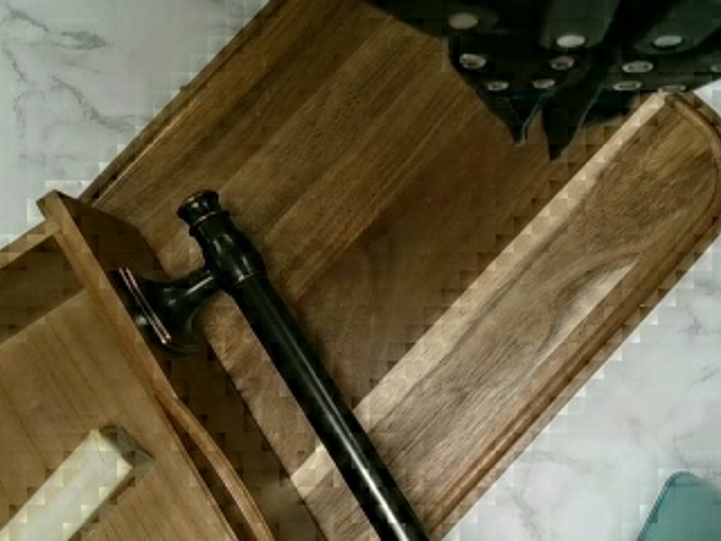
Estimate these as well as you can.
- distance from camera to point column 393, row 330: 43 cm
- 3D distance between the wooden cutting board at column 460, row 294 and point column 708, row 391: 16 cm
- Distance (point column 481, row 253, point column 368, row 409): 12 cm
